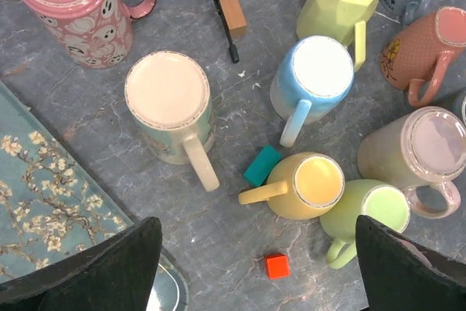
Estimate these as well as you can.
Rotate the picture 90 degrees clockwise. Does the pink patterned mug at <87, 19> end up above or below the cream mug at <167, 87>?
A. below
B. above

B. above

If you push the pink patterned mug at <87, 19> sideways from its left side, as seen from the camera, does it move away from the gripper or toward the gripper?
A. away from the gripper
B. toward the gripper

B. toward the gripper

